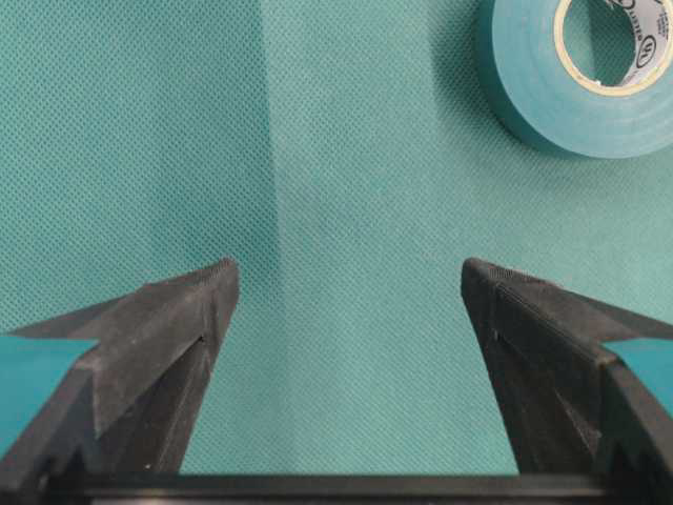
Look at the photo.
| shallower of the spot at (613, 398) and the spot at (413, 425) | the spot at (613, 398) |
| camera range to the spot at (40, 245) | 198 mm |
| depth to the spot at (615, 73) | 214 mm |
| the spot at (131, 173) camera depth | 200 mm |
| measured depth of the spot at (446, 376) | 215 mm |
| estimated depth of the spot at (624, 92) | 196 mm |
